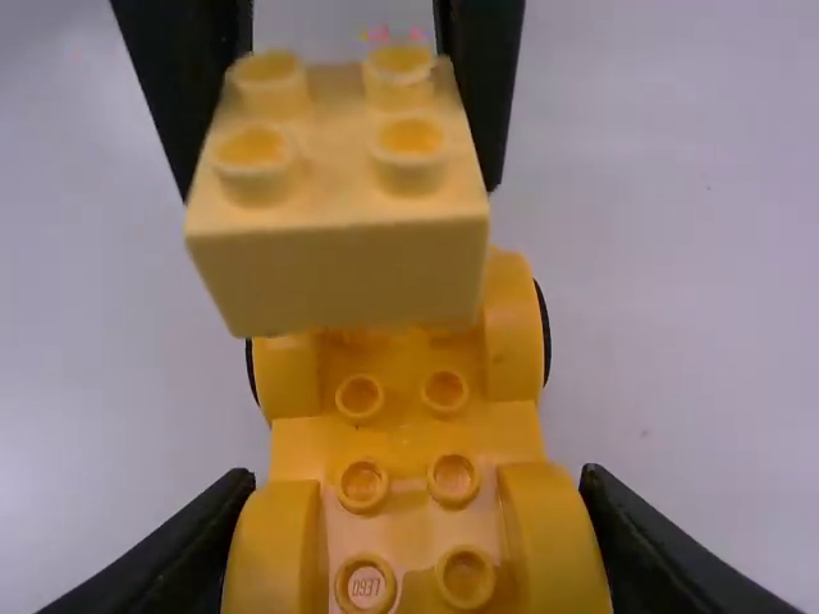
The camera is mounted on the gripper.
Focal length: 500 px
To have a horizontal scan of the image reach the block at x=339, y=205 only after the black wheel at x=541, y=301, should it begin at the left or right edge?
1: left
2: right
Answer:
2
Considering only the block at x=339, y=205 and the black wheel, is the block at x=339, y=205 in the foreground or the background?
1: the foreground
2: the background
Answer:
1
Using a depth slice that isolates whichever of the block at x=339, y=205 and the black wheel is nearer, would the slice exclude the black wheel?
1: yes
2: no
Answer:
1
Where, right or left, would the black wheel be in a top-bottom flipped copy of the picture?
1: right
2: left
Answer:
1
